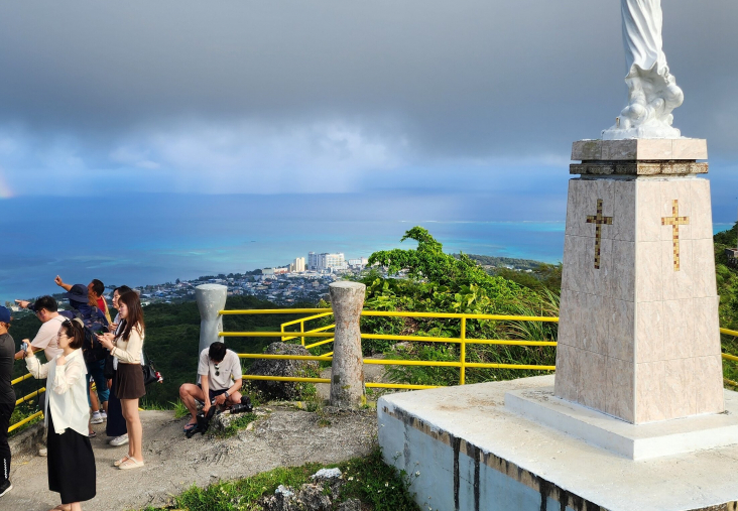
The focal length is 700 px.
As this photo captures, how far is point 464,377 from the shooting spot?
996 cm

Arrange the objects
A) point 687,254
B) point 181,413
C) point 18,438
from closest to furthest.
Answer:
point 687,254
point 18,438
point 181,413

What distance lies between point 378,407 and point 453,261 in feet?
30.9

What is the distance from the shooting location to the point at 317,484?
24.9 ft

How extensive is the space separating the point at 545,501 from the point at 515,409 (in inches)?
73.0

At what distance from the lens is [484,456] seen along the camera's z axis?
6.49 metres

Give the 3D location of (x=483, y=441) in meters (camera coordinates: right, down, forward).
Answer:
(1.05, 1.75, 6.70)

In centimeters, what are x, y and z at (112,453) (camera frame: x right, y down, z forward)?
(-321, 247, 848)

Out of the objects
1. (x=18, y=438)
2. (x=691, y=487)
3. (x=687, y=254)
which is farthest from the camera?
(x=18, y=438)

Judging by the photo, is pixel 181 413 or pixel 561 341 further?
pixel 181 413

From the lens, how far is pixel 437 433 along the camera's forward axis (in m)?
7.14

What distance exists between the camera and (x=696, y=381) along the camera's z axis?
693cm

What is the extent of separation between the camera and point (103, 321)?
895 centimetres

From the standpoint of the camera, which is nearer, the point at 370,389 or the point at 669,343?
the point at 669,343

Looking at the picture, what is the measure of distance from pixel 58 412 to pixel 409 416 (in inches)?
140

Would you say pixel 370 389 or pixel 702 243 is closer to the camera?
pixel 702 243

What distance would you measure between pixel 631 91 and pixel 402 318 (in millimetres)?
10475

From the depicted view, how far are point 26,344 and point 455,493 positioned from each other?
4434mm

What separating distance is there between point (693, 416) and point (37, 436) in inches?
299

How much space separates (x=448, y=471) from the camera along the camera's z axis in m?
6.99

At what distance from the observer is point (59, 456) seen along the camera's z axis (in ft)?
20.5

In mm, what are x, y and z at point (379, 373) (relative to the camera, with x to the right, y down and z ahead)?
(163, 2211, 13145)

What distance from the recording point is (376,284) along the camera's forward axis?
1673cm
